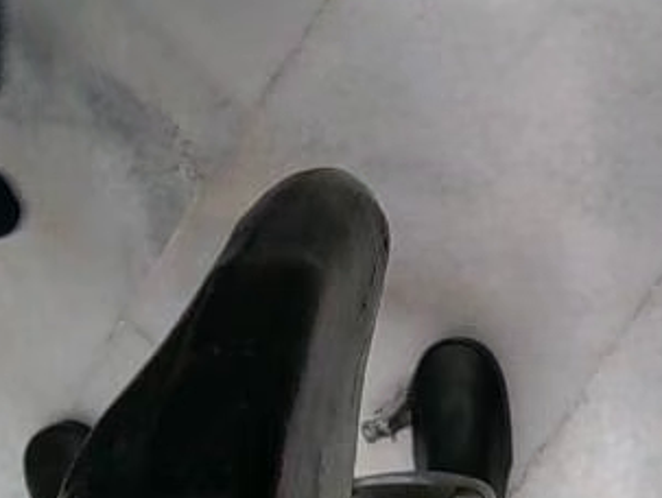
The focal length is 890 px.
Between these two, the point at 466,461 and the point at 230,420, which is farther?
the point at 466,461

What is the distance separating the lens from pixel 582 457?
620 millimetres

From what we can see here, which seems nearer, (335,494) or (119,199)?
(335,494)

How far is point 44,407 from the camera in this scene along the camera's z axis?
26.65 inches

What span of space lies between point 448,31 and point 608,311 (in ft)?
0.747

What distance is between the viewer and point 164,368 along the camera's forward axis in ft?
0.216

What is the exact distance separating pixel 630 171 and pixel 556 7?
12.7cm

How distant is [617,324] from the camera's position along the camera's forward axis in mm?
611

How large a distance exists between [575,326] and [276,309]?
577 mm

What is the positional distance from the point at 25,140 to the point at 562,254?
1.326ft

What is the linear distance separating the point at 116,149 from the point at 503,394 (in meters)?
0.331

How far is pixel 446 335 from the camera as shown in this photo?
2.067 feet

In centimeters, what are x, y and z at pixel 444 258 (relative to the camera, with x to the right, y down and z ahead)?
(8.1, 0.7, 62.4)

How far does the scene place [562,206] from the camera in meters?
0.611

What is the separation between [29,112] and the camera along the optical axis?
0.679 m

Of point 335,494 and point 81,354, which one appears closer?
point 335,494

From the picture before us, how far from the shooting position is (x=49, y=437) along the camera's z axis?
68.9 cm

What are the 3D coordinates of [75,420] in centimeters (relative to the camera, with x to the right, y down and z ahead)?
(-18.8, 12.7, 69.4)

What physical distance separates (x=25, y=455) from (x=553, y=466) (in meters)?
0.385

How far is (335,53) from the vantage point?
62.8cm

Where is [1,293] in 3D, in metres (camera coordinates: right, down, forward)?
(-0.239, 0.031, 0.682)
